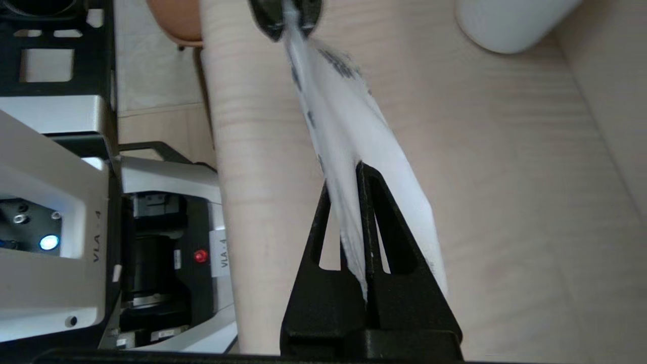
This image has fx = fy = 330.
Input: If you stretched a string from the spot at column 443, row 112 straight to the silver housing located at column 80, row 226, how long would it be?
Output: 0.394 m
Input: At what distance from the camera does the white label located at column 219, row 253 appear?
Output: 0.750 m
Input: What's the depth of the silver housing located at column 80, row 226 in this frame?
Output: 0.348 m
Input: What's the camera's distance to the spot at column 124, row 115?
Output: 1.151 m
Input: Who's closer to the camera, the spot at column 406, row 135 or the spot at column 51, row 67?
Output: the spot at column 406, row 135
